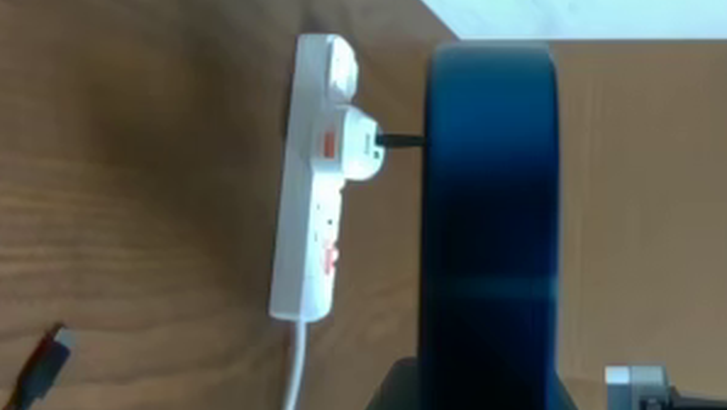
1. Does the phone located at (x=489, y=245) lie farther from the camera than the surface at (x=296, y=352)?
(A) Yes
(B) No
B
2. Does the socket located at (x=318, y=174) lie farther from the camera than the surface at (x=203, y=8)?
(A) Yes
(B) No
A
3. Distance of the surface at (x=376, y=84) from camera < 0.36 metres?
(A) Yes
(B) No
B
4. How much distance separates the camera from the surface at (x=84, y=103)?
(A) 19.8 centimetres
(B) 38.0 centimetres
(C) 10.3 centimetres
B
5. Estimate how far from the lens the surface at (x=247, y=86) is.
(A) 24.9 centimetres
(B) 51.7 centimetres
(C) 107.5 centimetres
B
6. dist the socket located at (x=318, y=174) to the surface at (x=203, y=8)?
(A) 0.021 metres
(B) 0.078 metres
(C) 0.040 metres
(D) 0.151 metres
D
